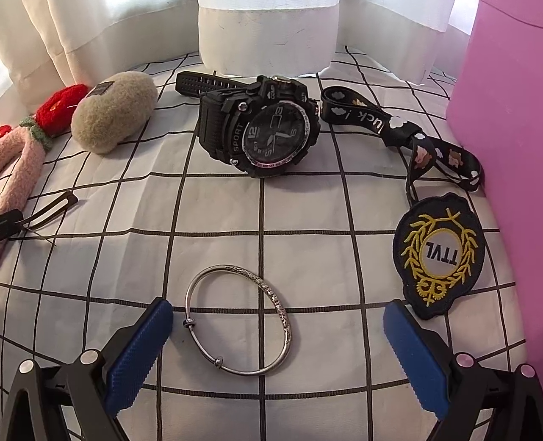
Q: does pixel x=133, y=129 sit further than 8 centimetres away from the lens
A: yes
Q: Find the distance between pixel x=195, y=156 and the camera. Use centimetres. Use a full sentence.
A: From the viewpoint of this photo, pixel x=195, y=156 is 15.8 centimetres away.
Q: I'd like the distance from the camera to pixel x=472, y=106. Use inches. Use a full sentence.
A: Along the camera's viewing axis, pixel x=472, y=106 is 5.4 inches out.
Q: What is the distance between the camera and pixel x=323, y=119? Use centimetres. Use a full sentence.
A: From where the picture was taken, pixel x=323, y=119 is about 17.5 centimetres away.
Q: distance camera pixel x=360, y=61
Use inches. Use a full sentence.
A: Seen from the camera, pixel x=360, y=61 lies at a depth of 9.1 inches.
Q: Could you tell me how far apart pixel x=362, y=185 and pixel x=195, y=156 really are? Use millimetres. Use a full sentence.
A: The real-world distance between pixel x=362, y=185 and pixel x=195, y=156 is approximately 105 millimetres.
